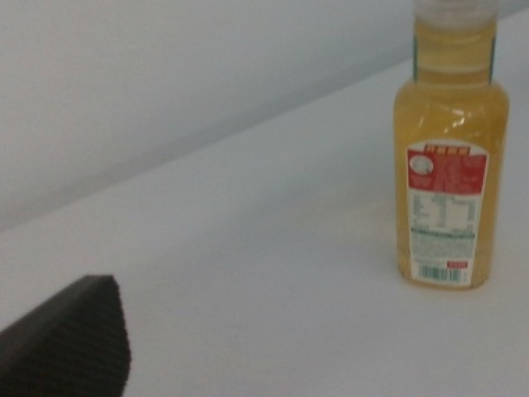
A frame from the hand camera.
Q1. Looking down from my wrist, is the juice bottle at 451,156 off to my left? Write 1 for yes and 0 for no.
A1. 0

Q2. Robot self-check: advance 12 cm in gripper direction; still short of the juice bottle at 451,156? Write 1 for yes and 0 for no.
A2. 1

